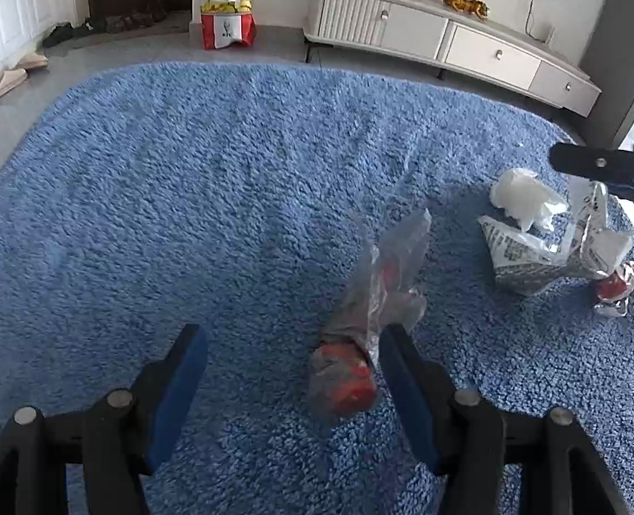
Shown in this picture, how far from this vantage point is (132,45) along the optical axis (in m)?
1.366

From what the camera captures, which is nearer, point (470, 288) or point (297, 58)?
point (470, 288)

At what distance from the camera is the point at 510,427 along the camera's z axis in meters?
0.070

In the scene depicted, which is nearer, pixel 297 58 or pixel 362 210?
pixel 362 210

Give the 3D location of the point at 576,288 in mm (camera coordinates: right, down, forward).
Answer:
(186, 25, 195)

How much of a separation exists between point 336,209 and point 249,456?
13.8 cm

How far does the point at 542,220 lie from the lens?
204 millimetres

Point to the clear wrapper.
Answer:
[369,310]

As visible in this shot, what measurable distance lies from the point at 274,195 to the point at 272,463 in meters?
0.140

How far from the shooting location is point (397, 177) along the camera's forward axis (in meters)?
0.225

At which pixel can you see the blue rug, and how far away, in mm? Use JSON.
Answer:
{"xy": [186, 198], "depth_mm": 184}

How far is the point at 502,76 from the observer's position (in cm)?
142.2

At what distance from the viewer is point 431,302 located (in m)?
0.171

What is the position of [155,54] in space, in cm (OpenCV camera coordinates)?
(-75.9, -96.6, 130.4)

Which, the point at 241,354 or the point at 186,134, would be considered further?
the point at 186,134

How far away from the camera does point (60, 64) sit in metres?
1.215

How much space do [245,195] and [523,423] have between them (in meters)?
0.174

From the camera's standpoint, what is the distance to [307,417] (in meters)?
0.129

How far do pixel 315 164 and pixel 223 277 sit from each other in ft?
0.332
